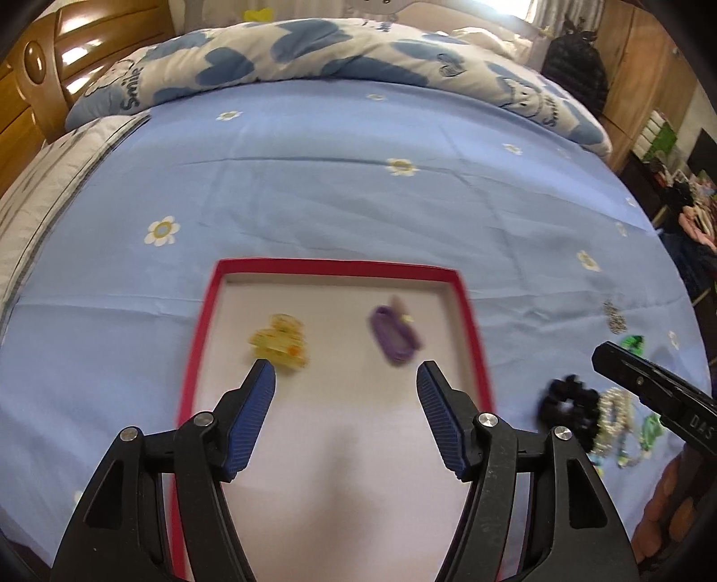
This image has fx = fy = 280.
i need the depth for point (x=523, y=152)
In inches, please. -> 18.4 in from the camera.
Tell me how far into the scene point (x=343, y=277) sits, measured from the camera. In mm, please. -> Looks like 238 mm.
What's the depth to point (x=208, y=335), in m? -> Point (x=208, y=335) sits about 0.198 m away.
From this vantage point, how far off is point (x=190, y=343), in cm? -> Depth: 19.7 cm.
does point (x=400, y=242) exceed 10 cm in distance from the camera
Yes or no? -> yes
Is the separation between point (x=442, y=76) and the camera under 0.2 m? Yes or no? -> no
